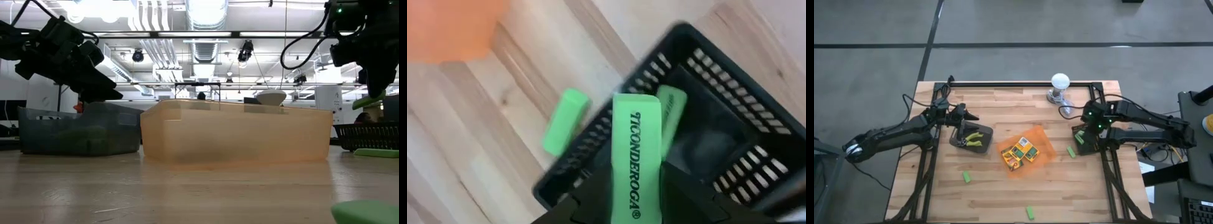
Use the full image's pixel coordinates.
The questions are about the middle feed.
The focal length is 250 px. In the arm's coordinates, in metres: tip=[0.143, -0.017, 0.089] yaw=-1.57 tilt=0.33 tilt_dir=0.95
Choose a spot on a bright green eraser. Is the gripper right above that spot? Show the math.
Bright green eraser: pixel (635, 151)
Where the gripper would land: (639, 176)
Gap right in the image ≈ -0.001 m
Gap up in the image ≈ 0.012 m
Image right, in the arm's axes = (cos(yaw), sin(yaw)) = (cos(-1.57), sin(-1.57)) = (0.001, -1.000)
Image up, in the arm's axes = (-sin(yaw), cos(yaw)) = (1.000, 0.001)
Move = gap right · image right + gap up · image up = -0.001 · (0.001, -1.000) + 0.012 · (1.000, 0.001) = (0.012, 0.001) m
Goal = tip + move = (0.143, -0.017) + (0.012, 0.001) = (0.155, -0.016) m
Length of the move = √(0.012² + 0.001²) = 0.012 m
Lined up (within 0.02 m)? 0.012 < 0.02, so yes
